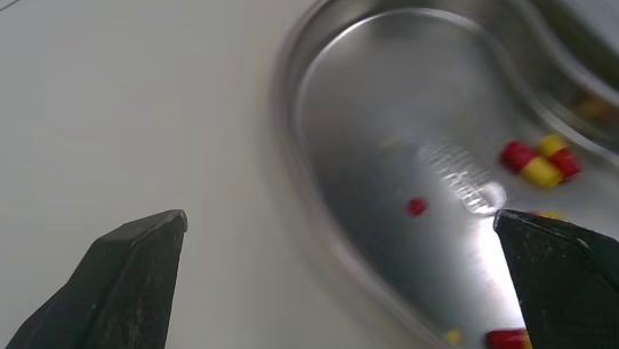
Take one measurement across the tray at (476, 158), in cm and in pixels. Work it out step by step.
Real size ≈ 12.3 cm
Opposite edges: (363, 289), (568, 53)
Apparent size = √((568 − 363)² + (289 − 53)²) = 313 px
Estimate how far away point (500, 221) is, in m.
0.101
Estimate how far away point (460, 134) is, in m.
0.186
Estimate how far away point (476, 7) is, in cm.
19.4
